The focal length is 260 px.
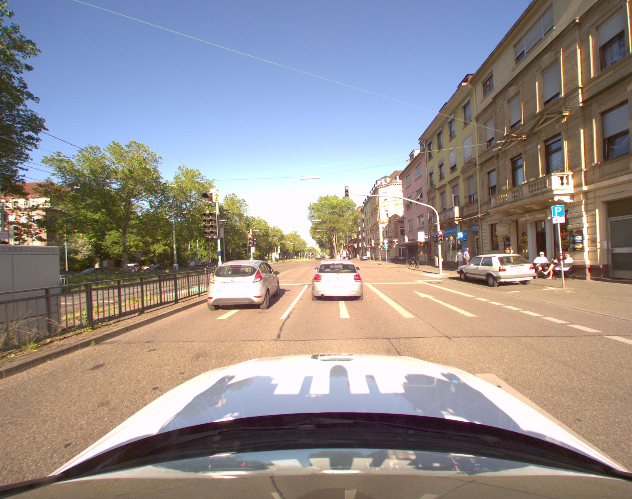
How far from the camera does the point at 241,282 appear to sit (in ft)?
24.1

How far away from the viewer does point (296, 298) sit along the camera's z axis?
933 cm

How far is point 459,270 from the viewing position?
1396 centimetres

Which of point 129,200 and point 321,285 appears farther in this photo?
point 129,200

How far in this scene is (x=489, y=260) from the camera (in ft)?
38.8

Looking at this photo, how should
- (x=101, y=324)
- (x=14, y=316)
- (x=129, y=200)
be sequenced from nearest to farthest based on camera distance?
(x=14, y=316)
(x=101, y=324)
(x=129, y=200)

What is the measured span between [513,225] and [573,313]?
1107 cm

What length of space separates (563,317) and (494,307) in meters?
1.51

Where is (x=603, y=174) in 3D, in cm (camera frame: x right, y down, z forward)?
(1193, -307, 1010)

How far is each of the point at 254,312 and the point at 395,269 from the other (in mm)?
20327

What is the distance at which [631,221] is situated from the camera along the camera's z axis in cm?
924

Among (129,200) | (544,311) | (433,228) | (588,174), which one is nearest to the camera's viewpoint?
(544,311)

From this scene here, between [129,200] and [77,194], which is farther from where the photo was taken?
[129,200]

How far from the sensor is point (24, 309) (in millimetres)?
4542

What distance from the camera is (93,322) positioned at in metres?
5.42

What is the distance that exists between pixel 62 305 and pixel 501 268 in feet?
45.2

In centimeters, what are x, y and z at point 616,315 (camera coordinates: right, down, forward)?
(728, 158, 578)

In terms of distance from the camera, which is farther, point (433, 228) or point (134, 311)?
point (433, 228)

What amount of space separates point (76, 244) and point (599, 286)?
6266 centimetres

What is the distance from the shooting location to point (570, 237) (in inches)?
449

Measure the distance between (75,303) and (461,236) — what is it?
22828mm

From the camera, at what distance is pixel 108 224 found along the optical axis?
3406 centimetres

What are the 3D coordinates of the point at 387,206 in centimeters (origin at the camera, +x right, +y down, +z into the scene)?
(1490, -862, 5219)
